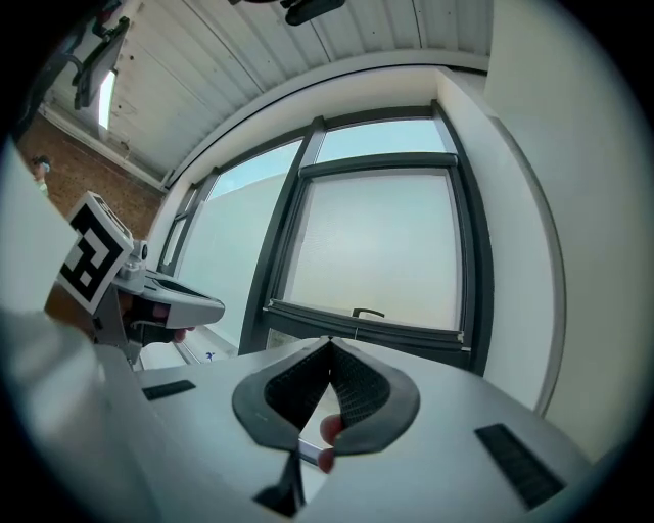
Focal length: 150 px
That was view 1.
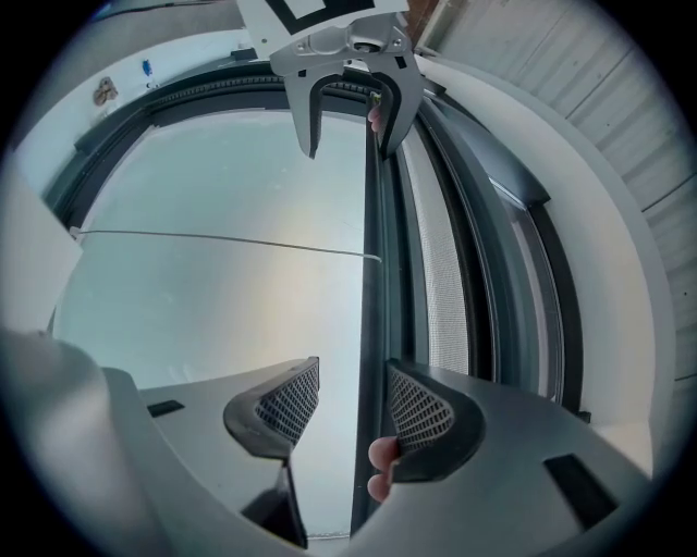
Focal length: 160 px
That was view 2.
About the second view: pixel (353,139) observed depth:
27 cm
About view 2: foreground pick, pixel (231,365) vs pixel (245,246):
pixel (231,365)
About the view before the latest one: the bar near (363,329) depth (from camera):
52 cm
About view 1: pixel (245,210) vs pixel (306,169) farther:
pixel (245,210)
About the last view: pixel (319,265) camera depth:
18 cm
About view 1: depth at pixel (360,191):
77 cm
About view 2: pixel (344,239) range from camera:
20 cm
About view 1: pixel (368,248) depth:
67 cm
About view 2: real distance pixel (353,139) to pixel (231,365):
41 cm
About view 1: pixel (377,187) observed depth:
74 cm
